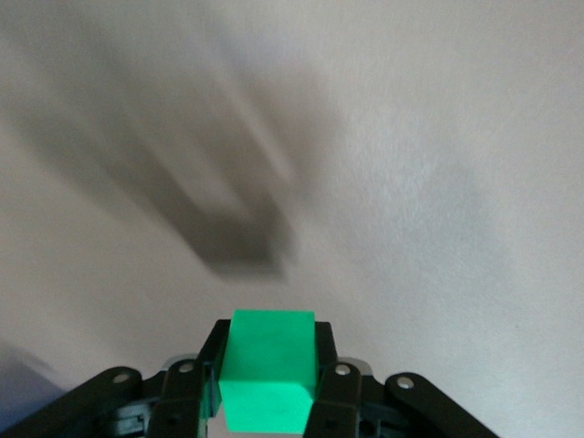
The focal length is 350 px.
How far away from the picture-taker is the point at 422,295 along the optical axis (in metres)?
0.203

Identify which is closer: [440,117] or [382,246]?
[440,117]

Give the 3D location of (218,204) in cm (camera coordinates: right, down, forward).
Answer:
(-3.8, -0.9, 17.4)

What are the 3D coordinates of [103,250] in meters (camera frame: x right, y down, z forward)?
(-0.102, 0.015, 0.187)

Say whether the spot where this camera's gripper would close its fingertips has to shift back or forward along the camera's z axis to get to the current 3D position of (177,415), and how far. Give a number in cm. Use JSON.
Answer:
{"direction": "back", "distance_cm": 7.7}

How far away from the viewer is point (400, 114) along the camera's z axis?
0.501 feet

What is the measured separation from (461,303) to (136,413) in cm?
17.6

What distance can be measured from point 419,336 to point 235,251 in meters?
0.125

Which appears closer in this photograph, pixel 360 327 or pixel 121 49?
pixel 121 49

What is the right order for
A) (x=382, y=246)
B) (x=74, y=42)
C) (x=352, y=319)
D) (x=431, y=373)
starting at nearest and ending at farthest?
(x=74, y=42) < (x=382, y=246) < (x=352, y=319) < (x=431, y=373)

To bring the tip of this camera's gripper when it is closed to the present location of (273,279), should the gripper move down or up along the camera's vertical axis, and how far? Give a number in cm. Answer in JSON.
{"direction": "up", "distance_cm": 3.0}

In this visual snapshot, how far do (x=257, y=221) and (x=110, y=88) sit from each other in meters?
0.087

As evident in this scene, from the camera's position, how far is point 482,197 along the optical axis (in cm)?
17.1

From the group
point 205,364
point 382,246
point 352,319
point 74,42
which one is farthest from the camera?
point 352,319

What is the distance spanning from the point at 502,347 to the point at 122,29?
0.265 metres

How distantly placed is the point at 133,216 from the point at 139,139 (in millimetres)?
41

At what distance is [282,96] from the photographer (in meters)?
0.150

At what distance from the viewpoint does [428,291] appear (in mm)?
201

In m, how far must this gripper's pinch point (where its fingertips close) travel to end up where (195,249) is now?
0.068

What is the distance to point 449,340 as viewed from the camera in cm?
21.9

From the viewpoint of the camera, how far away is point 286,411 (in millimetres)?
130

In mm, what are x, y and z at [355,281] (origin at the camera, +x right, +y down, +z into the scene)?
(34, 33, 199)

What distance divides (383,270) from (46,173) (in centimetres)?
17.7

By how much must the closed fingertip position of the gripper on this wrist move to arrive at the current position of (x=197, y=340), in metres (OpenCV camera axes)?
(-0.051, 0.012, 0.057)

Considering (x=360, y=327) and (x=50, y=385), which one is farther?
(x=50, y=385)

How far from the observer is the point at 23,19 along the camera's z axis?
0.138 meters

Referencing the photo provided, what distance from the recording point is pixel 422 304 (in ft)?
0.676
